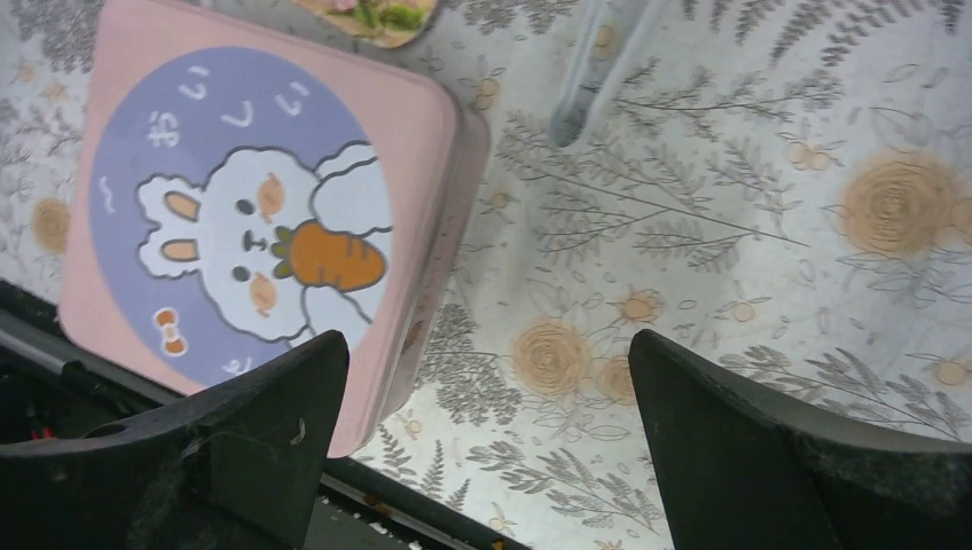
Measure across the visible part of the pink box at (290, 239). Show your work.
True size ≈ 18.9 cm
Opposite edges: (79, 175), (444, 286)
Size in the image = sqrt((444 - 79)^2 + (286 - 175)^2) = 382 px
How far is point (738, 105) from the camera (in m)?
0.228
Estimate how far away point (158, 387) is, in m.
0.349
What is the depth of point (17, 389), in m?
0.350
